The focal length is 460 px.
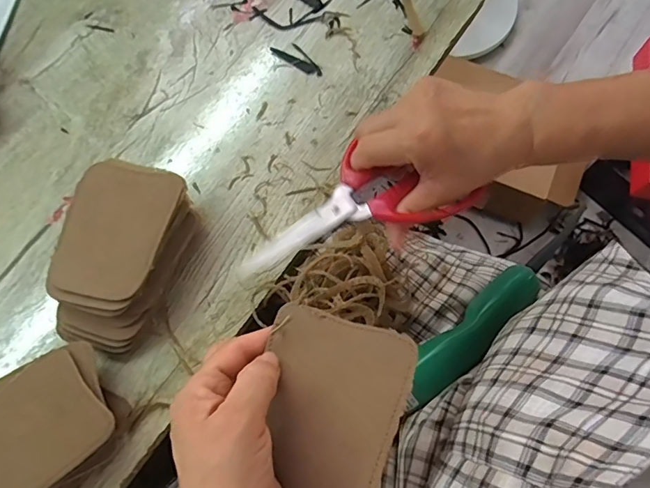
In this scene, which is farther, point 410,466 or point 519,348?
point 410,466

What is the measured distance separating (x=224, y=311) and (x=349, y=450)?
0.21m

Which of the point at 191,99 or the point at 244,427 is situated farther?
the point at 191,99

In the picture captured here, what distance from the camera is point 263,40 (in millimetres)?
518

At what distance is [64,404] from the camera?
375mm

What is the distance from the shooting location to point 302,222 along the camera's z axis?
0.990 ft

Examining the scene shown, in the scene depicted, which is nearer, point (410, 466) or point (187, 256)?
point (410, 466)

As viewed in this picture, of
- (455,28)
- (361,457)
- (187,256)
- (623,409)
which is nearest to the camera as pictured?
(623,409)

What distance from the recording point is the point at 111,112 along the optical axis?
0.50 metres

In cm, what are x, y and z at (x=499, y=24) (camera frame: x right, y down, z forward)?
(44.4, -55.6, 113.2)

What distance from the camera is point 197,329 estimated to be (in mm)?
425

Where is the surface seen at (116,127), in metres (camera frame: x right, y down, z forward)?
(-0.216, -0.121, 0.497)

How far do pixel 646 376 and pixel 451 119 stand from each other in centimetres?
17.6

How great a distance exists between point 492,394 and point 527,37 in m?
1.17

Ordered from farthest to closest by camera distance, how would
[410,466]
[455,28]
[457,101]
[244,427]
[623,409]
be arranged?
[455,28], [410,466], [457,101], [244,427], [623,409]

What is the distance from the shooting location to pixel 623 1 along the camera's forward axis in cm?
111.2

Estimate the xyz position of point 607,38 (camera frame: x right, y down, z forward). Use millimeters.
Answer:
(693, -503, 1074)

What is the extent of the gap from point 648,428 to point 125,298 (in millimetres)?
361

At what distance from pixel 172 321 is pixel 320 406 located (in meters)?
0.22

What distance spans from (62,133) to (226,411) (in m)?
0.41

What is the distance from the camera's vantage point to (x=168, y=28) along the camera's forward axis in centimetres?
53.3

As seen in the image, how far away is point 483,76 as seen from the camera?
39.93 inches

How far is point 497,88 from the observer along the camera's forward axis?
101.9cm
